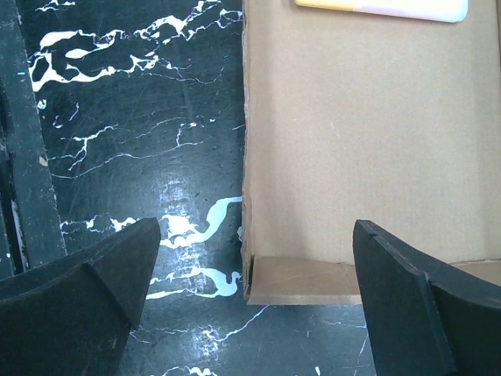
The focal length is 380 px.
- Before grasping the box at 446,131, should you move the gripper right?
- yes
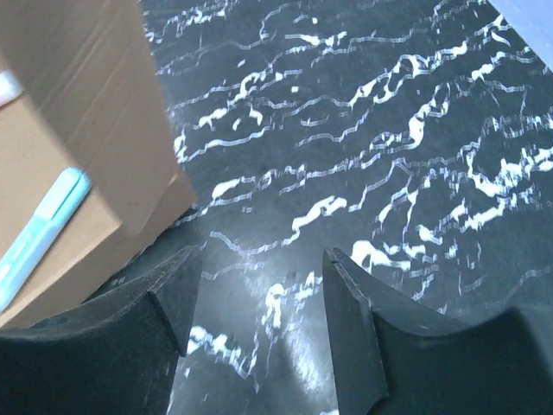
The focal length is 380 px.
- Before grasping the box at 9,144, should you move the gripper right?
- no
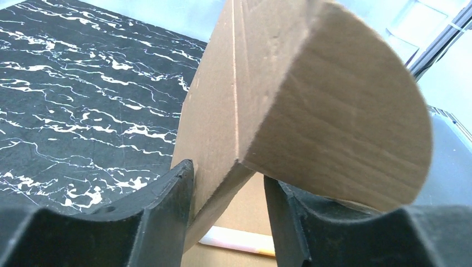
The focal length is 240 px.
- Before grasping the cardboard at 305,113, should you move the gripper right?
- yes
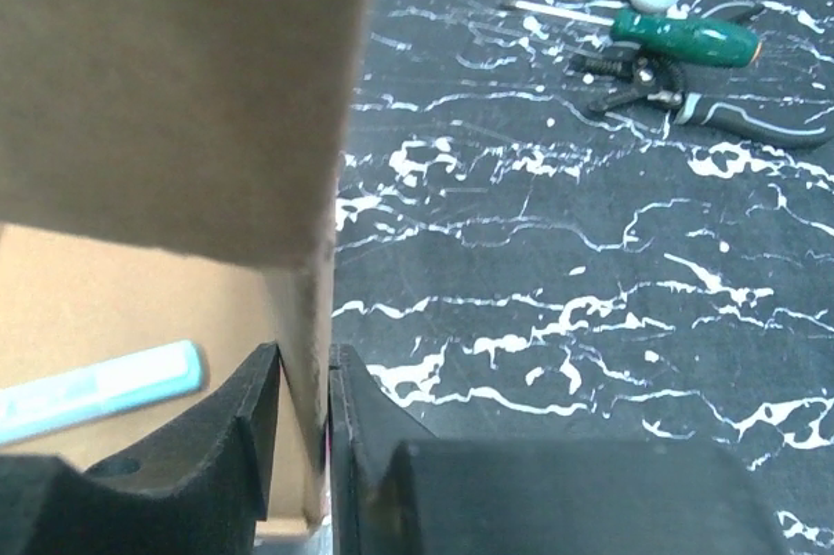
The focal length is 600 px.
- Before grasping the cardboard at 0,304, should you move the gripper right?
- no
